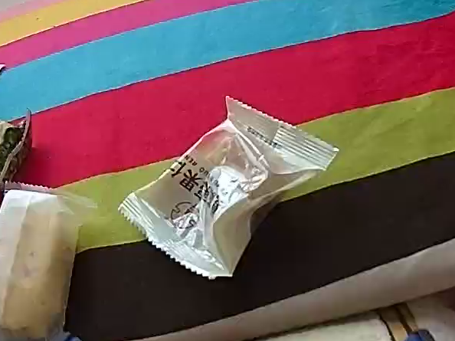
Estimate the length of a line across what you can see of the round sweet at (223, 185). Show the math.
Actual span ≈ 7.5 cm
Edge pixels: (164, 252), (281, 121)
Span in pixels = √((281 - 164)² + (252 - 121)²) = 176 px
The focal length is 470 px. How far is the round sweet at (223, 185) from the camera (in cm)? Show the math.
Depth = focal length × actual span / span in pixels = 470 × 7.5 / 176 = 20.0 cm
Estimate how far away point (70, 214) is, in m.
0.20
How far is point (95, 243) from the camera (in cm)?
20.4
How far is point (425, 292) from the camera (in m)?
0.18
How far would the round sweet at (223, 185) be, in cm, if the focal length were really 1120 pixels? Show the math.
Depth = focal length × actual span / span in pixels = 1120 × 7.5 / 176 = 47.7 cm
